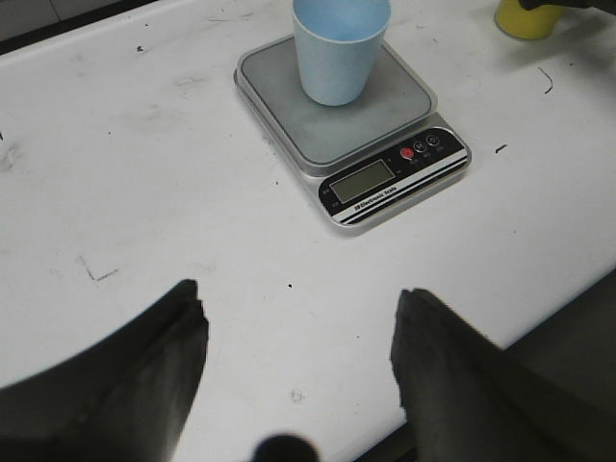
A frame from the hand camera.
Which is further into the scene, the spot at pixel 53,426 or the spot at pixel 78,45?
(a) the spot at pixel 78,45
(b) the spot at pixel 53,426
a

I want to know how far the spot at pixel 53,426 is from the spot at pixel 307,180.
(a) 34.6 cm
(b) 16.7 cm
a

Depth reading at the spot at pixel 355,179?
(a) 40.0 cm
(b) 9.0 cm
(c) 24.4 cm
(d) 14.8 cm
a

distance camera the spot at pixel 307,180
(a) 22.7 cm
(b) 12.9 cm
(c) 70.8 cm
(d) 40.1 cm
d

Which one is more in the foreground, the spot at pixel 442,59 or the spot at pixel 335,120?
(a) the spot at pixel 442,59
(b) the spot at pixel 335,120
b

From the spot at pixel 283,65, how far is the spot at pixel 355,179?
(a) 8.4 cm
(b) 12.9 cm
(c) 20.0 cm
b

